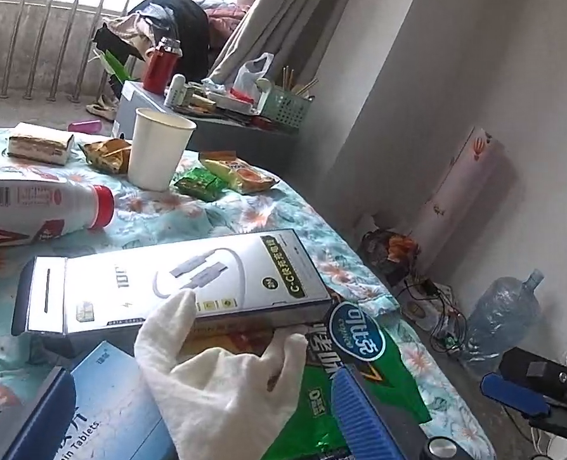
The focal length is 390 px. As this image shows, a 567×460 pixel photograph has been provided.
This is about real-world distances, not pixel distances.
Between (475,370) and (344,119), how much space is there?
3.756 feet

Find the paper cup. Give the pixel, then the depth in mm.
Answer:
(159, 147), 413 mm

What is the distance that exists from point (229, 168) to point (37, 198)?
0.319 meters

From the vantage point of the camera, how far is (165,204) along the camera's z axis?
422 mm

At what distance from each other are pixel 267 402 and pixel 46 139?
38.0cm

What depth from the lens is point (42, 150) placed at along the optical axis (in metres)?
0.381

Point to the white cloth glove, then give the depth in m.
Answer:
[203,401], 0.176 m

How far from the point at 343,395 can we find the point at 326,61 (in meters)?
1.590

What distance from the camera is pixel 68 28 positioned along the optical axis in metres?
1.752

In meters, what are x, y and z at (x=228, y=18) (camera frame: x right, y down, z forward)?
(-0.208, -0.979, 1.594)

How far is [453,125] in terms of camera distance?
5.720 feet

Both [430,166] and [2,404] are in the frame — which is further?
[430,166]

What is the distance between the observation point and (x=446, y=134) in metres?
1.770

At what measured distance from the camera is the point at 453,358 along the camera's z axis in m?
1.462

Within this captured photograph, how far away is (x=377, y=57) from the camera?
4.401 ft

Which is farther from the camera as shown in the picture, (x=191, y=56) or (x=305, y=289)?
(x=191, y=56)

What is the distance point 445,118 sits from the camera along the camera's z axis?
5.792 feet

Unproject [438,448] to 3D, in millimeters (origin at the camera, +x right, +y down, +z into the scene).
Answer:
(38, 48, 75)

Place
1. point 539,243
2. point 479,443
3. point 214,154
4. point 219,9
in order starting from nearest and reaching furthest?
point 479,443, point 214,154, point 539,243, point 219,9
